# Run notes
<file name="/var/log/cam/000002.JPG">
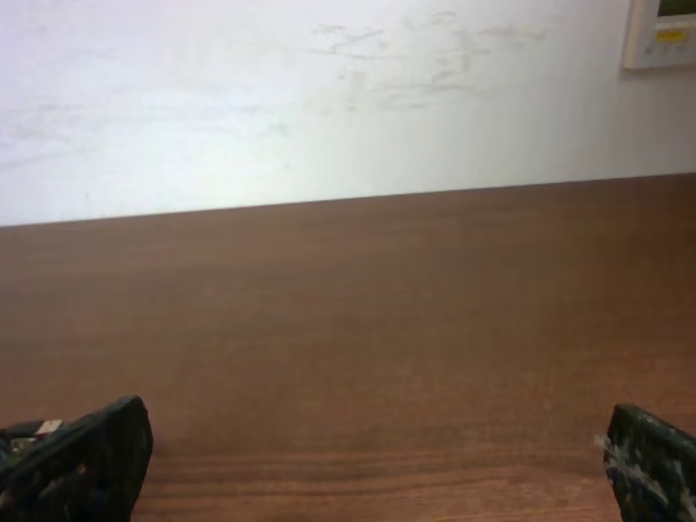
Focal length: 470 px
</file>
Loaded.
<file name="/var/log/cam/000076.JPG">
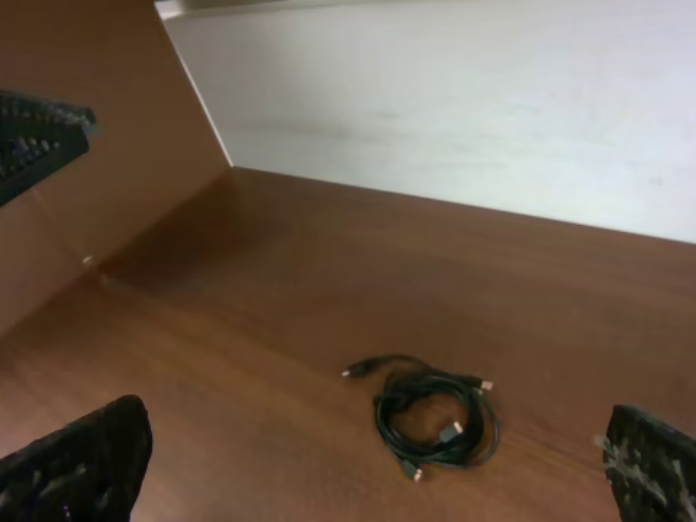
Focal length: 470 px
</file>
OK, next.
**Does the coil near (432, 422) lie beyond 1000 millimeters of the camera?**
Nope.

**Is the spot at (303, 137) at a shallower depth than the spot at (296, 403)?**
Nope.

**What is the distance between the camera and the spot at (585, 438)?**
Approx. 501 millimeters.

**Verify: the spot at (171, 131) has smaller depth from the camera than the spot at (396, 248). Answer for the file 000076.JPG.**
Nope.

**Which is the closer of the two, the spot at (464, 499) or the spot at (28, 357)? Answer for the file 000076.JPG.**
The spot at (464, 499).

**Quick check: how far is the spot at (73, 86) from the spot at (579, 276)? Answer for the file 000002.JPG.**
Approx. 591 millimeters.

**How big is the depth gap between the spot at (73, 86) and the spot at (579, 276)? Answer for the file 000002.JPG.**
Approx. 143 millimeters.

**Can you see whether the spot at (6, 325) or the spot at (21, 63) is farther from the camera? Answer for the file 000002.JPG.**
The spot at (21, 63).

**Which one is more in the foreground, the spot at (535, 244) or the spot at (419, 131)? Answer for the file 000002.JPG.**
The spot at (535, 244).

